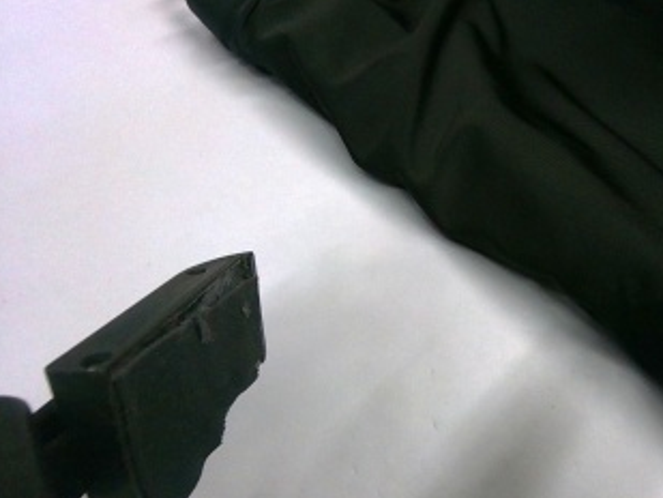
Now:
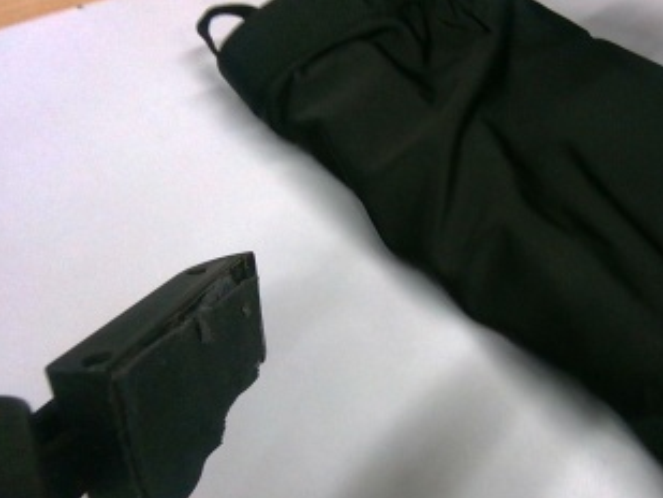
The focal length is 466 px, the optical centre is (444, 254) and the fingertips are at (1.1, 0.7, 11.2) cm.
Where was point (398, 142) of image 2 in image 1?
[368, 58]
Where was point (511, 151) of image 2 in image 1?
[492, 55]
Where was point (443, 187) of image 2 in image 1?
[415, 100]
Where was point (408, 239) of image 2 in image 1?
[379, 153]
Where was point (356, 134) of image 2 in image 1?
[325, 53]
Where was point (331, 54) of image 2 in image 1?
out of view
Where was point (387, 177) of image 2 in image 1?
[355, 86]
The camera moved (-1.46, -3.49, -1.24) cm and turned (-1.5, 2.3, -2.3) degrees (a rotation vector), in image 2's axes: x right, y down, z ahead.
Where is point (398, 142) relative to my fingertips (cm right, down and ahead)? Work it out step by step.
Match in image 1: (368, 58)
Lens distortion: small
Corrected for the turn = (368, 58) rotated by (1.5, -2.3, 2.3) degrees = (356, 39)
Parallax in y = 39 − 142 = -103 px
Pixels from centre = 39 − 254 = -215 px
Depth = (focal length × move down − pixels from centre × move ahead) ÷ parallax = (466 × (-3.49) − (-215) × (-1.24)) ÷ (-103) = (-1626.34 − 266.6) ÷ (-103) = -1892.94 ÷ (-103) = 18.4 cm
Right of the camera = (x − centre x) × depth ÷ focal length = (398 − 444) × 18.4 ÷ 466 = -1.8 cm
Down from the camera = (y − centre y) × depth ÷ focal length = (142 − 254) × 18.4 ÷ 466 = -4.4 cm
Offset = (right, down, depth) − fingertips = (-1.8, -4.4, 18.4) − (1.1, 0.7, 11.2) = (-2.9, -5.1, 7.2) cm
Would closing now pinch that exact spot? no
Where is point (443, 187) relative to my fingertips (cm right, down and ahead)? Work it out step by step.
Match in image 1: (415, 100)
Lens distortion: small
Corrected for the turn = (415, 100) rotated by (1.5, -2.3, 2.3) degrees = (402, 84)
Parallax in y = 84 − 187 = -103 px
Pixels from centre = 84 − 254 = -170 px
Depth = (focal length × move down − pixels from centre × move ahead) ÷ parallax = (466 × (-3.49) − (-170) × (-1.24)) ÷ (-103) = (-1626.34 − 210.8) ÷ (-103) = -1837.14 ÷ (-103) = 17.8 cm
Right of the camera = (x − centre x) × depth ÷ focal length = (443 − 444) × 17.8 ÷ 466 = 0.0 cm
Down from the camera = (y − centre y) × depth ÷ focal length = (187 − 254) × 17.8 ÷ 466 = -2.6 cm
Offset = (right, down, depth) − fingertips = (0.0, -2.6, 17.8) − (1.1, 0.7, 11.2) = (-1.1, -3.3, 6.6) cm
Would closing now pinch that exact spot? no
